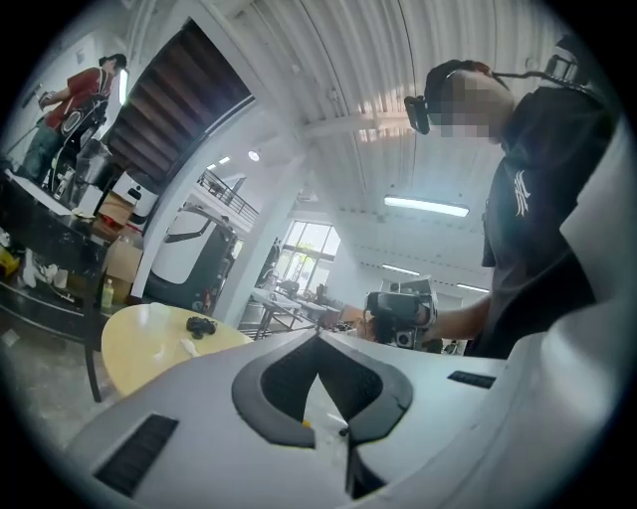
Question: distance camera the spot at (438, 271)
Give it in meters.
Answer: Estimated at 4.093 meters.

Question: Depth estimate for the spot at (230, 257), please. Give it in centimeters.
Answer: Around 204.8 centimeters.

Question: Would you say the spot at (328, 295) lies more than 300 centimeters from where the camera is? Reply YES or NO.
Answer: YES.

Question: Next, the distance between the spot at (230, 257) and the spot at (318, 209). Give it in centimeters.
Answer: That's roughly 553.9 centimeters.

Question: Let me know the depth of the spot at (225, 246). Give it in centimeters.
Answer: 159.2 centimeters.

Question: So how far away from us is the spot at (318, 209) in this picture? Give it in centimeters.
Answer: About 695.9 centimeters.

